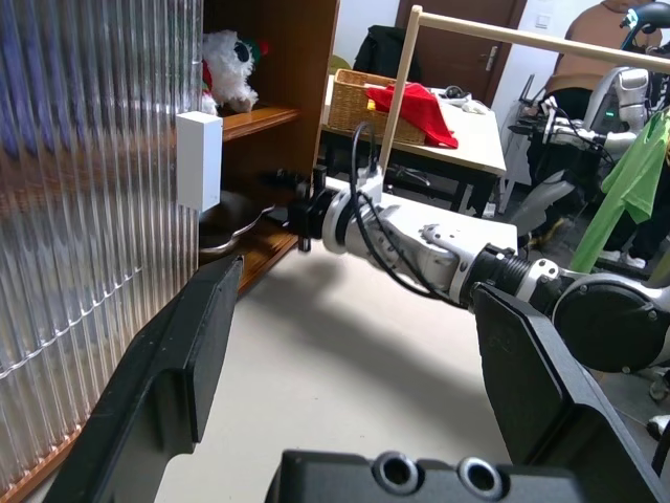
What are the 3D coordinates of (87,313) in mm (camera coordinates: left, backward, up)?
(137, -228, -34)

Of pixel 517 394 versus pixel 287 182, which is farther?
pixel 287 182

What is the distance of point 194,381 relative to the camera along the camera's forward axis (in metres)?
0.07

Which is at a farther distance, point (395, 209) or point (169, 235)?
point (395, 209)

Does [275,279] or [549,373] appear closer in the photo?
[549,373]

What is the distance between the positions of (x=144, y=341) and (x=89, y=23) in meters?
0.17

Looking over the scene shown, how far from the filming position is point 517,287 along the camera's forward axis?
0.33m

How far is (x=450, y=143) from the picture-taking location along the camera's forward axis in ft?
3.90

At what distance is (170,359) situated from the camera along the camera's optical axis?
68 mm

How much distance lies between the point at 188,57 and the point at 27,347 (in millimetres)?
178

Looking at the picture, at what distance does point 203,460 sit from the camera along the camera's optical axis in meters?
0.28

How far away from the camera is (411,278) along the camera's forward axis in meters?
0.38

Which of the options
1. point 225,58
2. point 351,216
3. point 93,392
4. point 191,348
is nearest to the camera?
point 191,348

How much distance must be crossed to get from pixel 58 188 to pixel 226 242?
0.893 feet

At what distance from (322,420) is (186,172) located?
0.698 ft

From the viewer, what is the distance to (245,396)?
13.09 inches

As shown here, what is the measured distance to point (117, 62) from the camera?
196mm

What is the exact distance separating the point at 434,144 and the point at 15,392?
3.777ft

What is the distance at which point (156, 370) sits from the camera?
67 millimetres

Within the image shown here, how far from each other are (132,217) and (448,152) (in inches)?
42.49

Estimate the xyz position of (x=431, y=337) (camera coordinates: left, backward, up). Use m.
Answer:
(-0.102, -0.432, -0.089)

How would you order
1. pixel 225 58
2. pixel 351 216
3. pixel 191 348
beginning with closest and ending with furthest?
pixel 191 348 < pixel 225 58 < pixel 351 216

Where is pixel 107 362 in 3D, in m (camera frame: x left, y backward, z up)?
(0.142, -0.257, -0.069)
